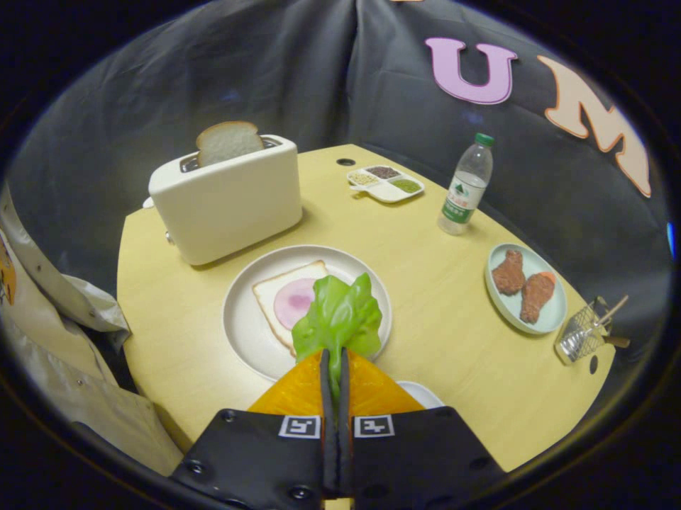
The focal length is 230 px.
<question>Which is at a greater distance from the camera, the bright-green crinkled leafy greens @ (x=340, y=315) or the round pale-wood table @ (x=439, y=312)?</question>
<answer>The farther one is the round pale-wood table.</answer>
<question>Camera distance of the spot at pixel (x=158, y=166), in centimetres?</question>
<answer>I'd say 52.9 cm.</answer>
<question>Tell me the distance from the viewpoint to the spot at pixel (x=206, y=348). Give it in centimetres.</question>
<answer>I'd say 23.7 cm.</answer>
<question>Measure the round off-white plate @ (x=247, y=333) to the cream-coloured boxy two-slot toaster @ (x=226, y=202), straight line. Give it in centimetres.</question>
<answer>Close to 19.3 cm.</answer>
